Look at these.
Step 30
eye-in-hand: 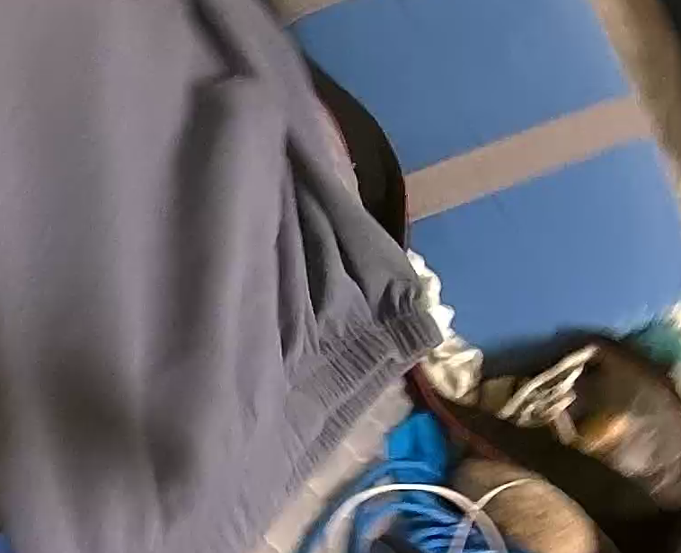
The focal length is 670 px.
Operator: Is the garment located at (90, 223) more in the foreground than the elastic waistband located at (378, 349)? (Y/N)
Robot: Y
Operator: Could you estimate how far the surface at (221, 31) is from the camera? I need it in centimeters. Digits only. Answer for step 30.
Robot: 33.1
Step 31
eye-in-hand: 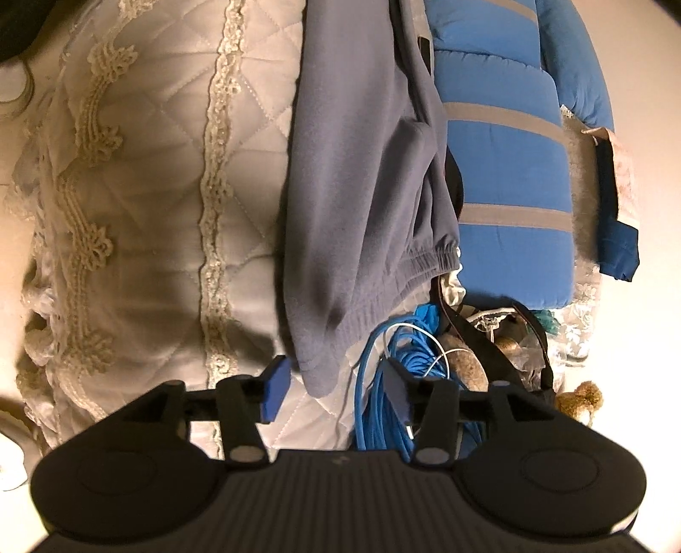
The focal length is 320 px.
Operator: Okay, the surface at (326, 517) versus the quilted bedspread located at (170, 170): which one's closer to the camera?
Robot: surface at (326, 517)
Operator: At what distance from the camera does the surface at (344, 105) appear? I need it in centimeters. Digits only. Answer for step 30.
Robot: 57.0
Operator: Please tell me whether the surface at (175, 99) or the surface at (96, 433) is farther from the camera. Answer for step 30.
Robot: surface at (175, 99)
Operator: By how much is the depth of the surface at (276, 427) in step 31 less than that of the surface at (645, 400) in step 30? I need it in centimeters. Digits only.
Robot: 39.2
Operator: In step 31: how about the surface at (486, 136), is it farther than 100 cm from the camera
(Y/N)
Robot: N
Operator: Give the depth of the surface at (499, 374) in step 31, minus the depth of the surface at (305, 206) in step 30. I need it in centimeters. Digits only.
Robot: 13.1
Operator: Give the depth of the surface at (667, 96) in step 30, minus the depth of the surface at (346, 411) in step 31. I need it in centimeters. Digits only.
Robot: 47.2
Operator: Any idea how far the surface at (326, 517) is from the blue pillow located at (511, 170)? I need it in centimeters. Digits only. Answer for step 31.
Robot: 67.7
